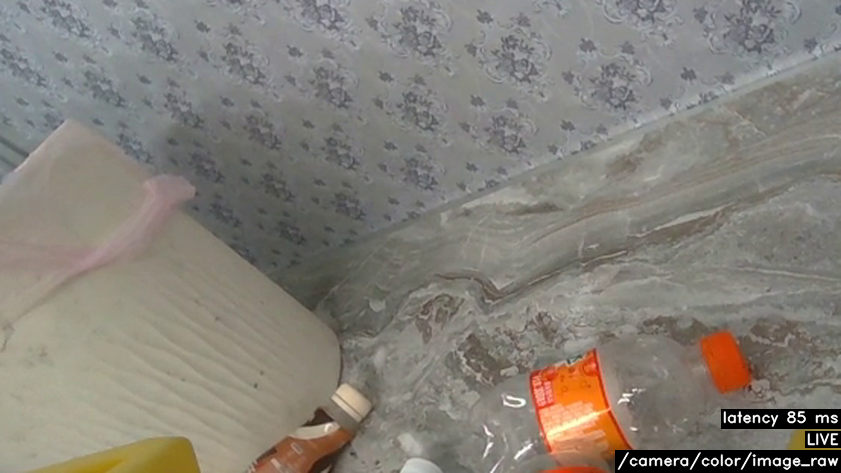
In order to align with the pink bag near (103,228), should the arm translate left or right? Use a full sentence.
Measured against the claw, the pink bag near (103,228) lies left.

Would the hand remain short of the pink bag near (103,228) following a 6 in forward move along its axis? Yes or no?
yes

